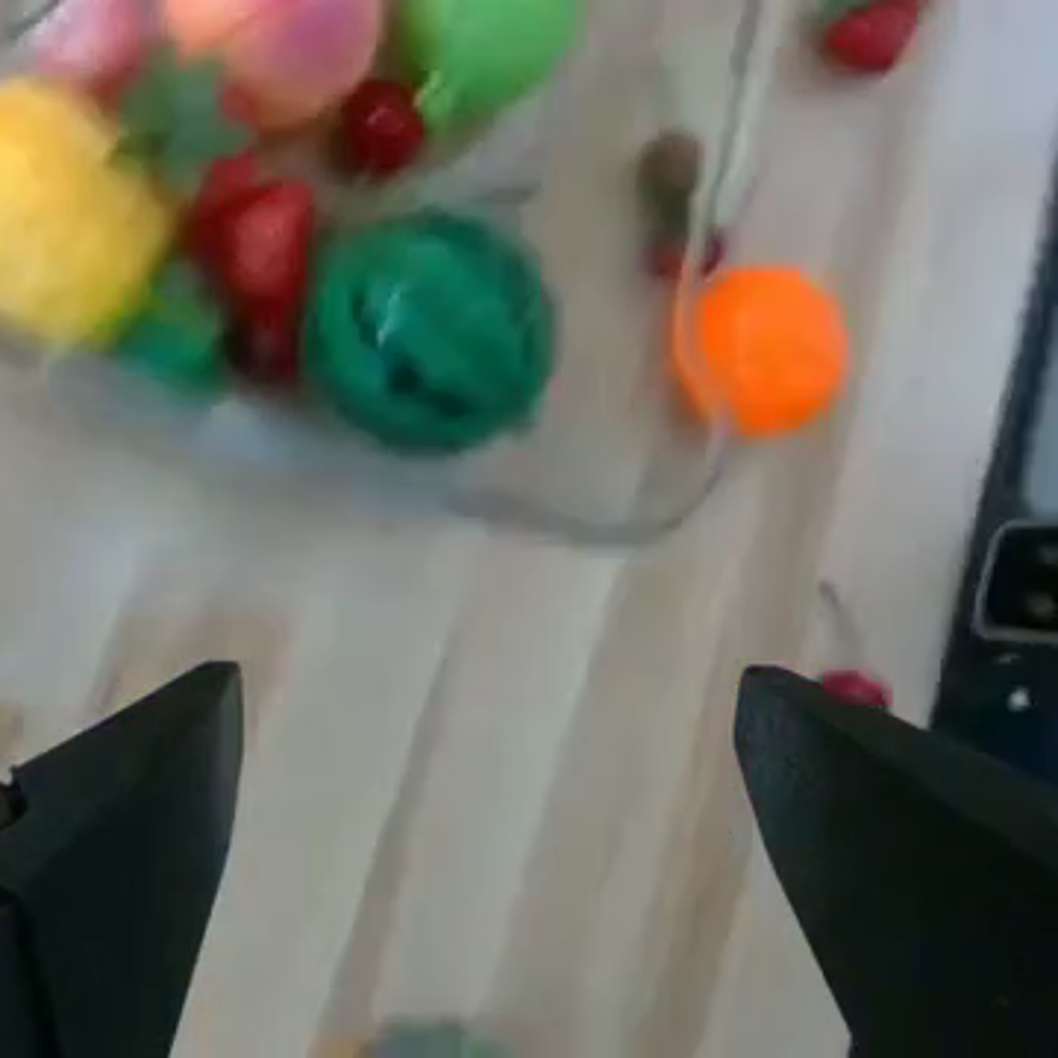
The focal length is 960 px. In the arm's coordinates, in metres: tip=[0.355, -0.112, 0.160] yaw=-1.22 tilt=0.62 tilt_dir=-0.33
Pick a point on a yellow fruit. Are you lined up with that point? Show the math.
Yellow fruit: pixel (42, 216)
Going straight down, the gripper lands at: (209, 675)
Error right in the image ≈ -0.047 m
Error up in the image ≈ 0.095 m
Image right, in the arm's axes = (cos(yaw), sin(yaw)) = (cos(-1.22), sin(-1.22)) = (0.344, -0.939)
Image up, in the arm's axes = (-sin(yaw), cos(yaw)) = (0.939, 0.344)
Move = error right × image right + error up × image up = -0.047 × (0.344, -0.939) + 0.095 × (0.939, 0.344) = (0.073, 0.077) m
New position = tip + move = (0.355, -0.112) + (0.073, 0.077) = (0.428, -0.035) m
Distance to move = √(0.073² + 0.077²) = 0.106 m
Lined up (within 0.02 m)? 0.106 ≥ 0.02, so no
